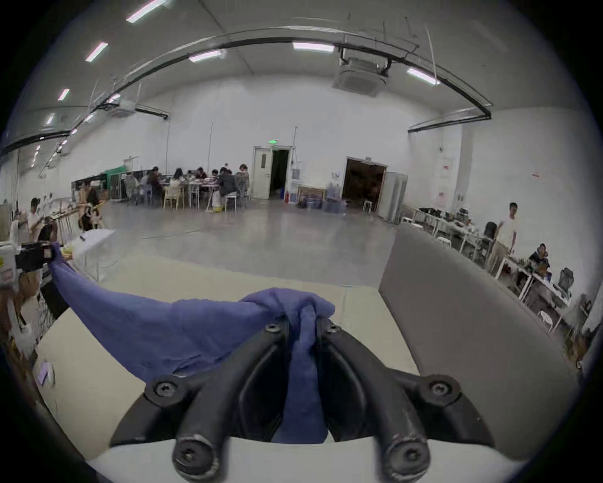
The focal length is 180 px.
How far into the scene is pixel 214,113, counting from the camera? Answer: 5.50 meters
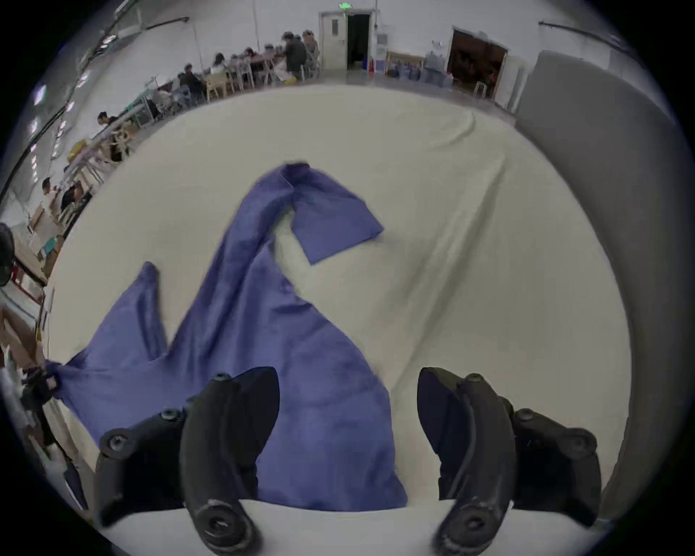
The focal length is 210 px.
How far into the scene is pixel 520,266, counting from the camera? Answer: 0.20 meters
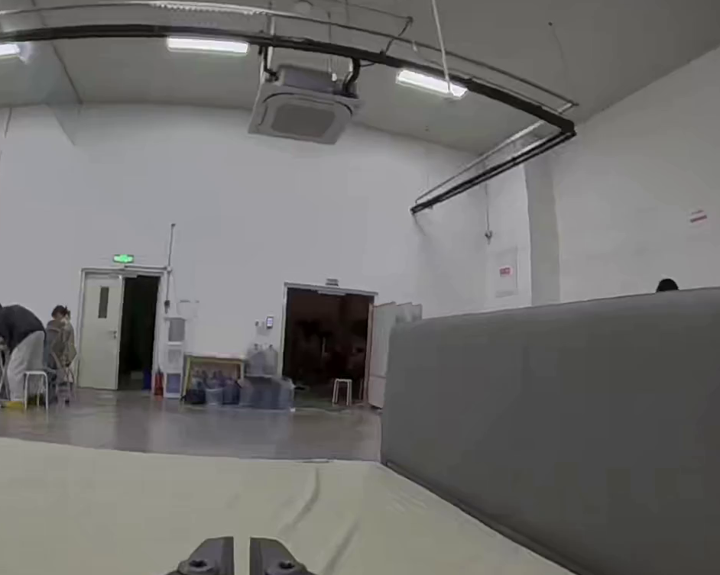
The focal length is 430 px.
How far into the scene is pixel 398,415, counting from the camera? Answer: 1.44 meters
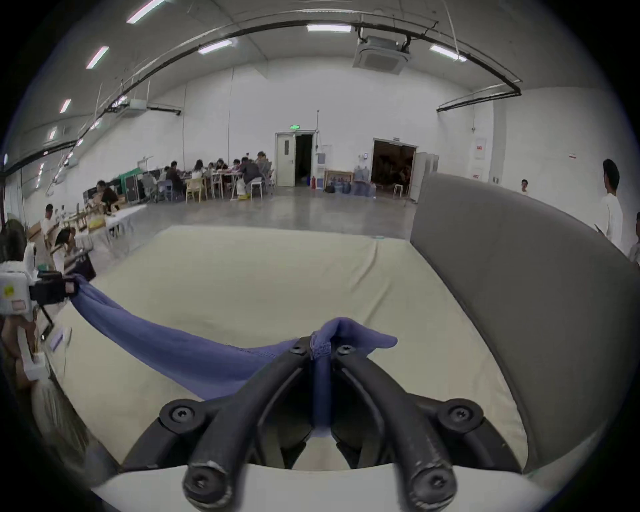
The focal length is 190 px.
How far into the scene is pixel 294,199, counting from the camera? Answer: 4.90 meters
